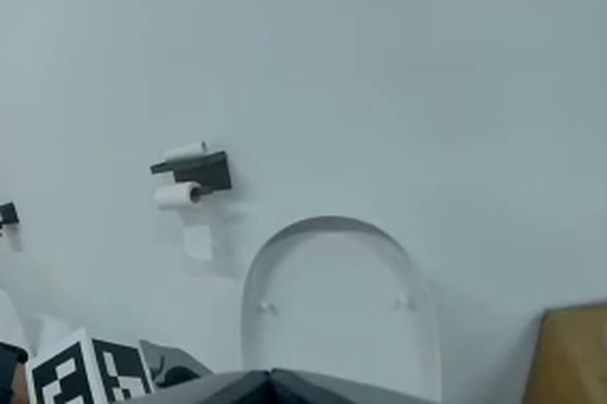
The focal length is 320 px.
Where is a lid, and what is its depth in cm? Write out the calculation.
Position in the image: (334, 300)
Opposite edges: (245, 283), (435, 315)
Size in the image = √((435 - 245)² + (315 - 283)²) = 193 px
Actual size ≈ 34.6 cm
Distance from the camera = focal length × actual size / size in the image = 320 × 34.6 / 193 = 57.4 cm
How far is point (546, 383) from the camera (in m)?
0.528
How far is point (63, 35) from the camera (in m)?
0.863
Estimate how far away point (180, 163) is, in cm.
74.1
